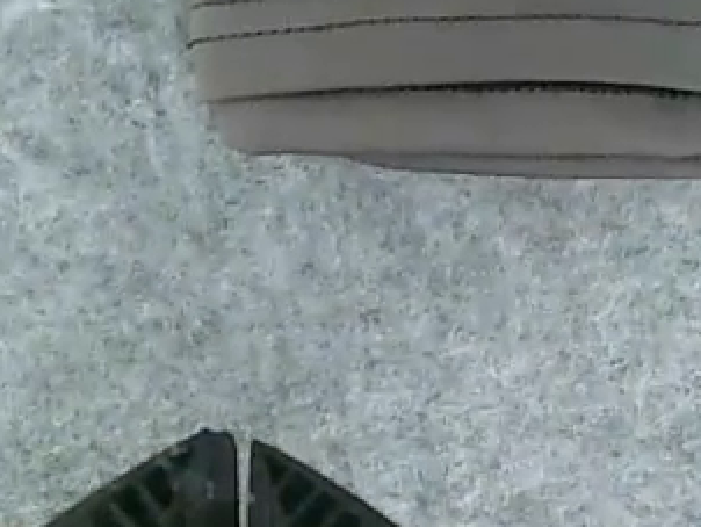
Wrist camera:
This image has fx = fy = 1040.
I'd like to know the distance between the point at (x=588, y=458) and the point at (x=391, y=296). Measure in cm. 6 cm.
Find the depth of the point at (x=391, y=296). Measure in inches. 9 in.
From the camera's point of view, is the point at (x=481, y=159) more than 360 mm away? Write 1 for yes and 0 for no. 0
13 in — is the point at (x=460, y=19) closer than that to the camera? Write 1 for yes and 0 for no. 1
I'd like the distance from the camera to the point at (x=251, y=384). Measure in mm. 234 mm.
